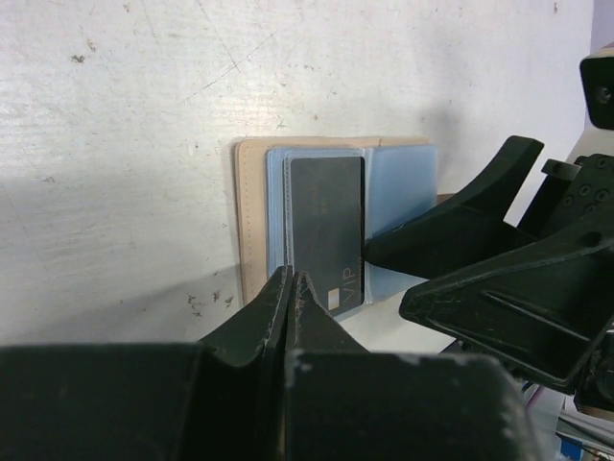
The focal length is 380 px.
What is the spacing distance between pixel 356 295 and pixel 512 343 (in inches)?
3.24

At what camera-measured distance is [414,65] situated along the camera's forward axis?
0.25 metres

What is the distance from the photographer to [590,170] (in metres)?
0.19

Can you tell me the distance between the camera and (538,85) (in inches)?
16.54

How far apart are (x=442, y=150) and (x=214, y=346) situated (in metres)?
0.26

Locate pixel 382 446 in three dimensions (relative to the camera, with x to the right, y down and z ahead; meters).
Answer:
(0.006, 0.016, 0.029)

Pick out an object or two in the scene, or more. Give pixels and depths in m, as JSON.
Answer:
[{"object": "dark credit card marked VIP", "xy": [326, 230], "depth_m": 0.194}]

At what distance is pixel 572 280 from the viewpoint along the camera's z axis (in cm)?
16.3

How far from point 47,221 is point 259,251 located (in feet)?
0.28

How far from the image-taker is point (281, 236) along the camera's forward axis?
6.97 inches

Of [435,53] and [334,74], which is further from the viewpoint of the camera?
[435,53]

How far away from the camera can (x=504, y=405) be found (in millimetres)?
31

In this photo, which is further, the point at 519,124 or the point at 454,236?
the point at 519,124

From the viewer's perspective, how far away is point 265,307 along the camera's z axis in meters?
0.10

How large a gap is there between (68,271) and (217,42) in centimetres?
10.5

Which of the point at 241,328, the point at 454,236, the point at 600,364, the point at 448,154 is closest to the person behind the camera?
the point at 241,328

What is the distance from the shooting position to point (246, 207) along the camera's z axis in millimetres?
168

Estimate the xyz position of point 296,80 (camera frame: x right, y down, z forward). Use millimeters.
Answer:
(-4, -75, 184)
